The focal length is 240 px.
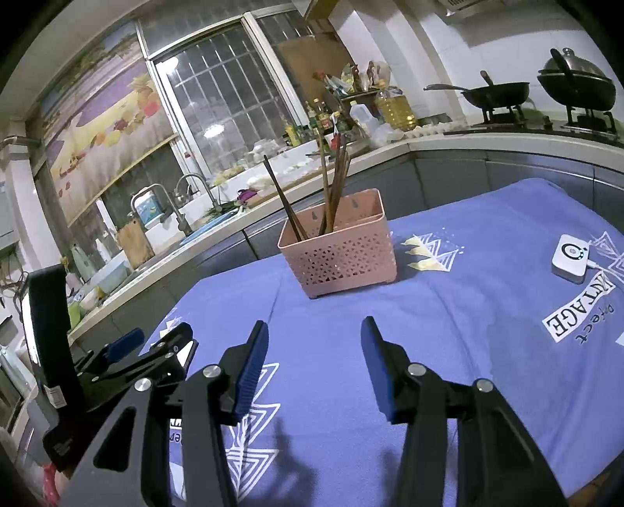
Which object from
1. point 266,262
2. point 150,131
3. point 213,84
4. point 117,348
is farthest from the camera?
point 213,84

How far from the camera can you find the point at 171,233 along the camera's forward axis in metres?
1.209

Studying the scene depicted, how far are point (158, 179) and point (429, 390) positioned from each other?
159.5 centimetres

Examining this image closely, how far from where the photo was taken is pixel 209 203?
122.3 cm

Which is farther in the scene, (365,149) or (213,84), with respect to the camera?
(213,84)

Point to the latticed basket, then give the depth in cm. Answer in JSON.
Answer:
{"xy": [339, 254], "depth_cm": 34.1}

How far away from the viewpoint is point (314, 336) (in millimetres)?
325

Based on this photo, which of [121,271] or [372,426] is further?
[121,271]

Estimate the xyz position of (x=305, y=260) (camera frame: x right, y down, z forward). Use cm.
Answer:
(-1.2, -0.9, 35.9)

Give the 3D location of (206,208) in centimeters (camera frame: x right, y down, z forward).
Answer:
(-60.6, -32.4, 122.7)

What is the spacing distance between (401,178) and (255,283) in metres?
0.742

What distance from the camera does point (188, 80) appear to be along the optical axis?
3.570 ft

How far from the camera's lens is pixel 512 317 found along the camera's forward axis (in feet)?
0.668

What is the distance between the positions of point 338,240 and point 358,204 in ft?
0.318

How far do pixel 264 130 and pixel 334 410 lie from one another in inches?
62.63

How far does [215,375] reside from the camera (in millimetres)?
74

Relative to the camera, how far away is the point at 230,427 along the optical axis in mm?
242

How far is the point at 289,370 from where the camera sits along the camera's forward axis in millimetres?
292
